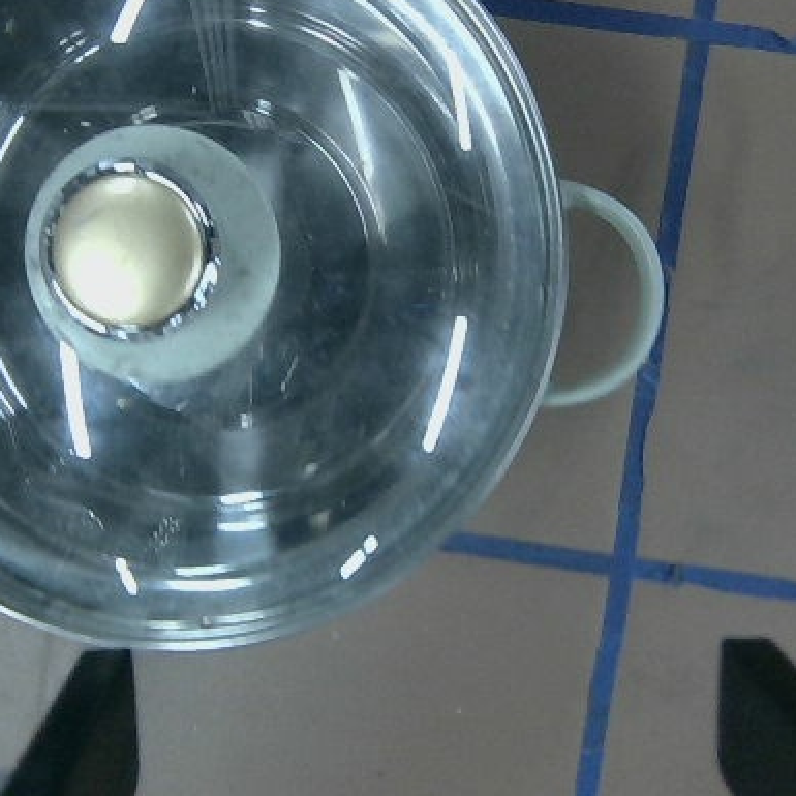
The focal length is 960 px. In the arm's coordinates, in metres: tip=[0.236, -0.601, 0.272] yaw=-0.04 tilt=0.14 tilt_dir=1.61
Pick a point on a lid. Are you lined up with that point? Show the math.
Lid: at (172, 276)
Spot straight below the gripper: (399, 520)
Offset right in the picture ≈ -0.056 m
Offset up in the picture ≈ 0.073 m
Picture right, in the arm's axes = (cos(yaw), sin(yaw)) = (cos(-0.04), sin(-0.04)) = (0.999, -0.040)
Picture up, in the arm's axes = (-sin(yaw), cos(yaw)) = (0.040, 0.999)
Move = offset right * picture right + offset up * picture up = -0.056 * (0.999, -0.040) + 0.073 * (0.040, 0.999) = (-0.053, 0.075) m
Target = tip + move = (0.236, -0.601) + (-0.053, 0.075) = (0.183, -0.526) m
Length of the move = sqrt((-0.053)^2 + 0.075^2) = 0.092 m
Lined up (within 0.02 m)? 0.092 >= 0.02, so no
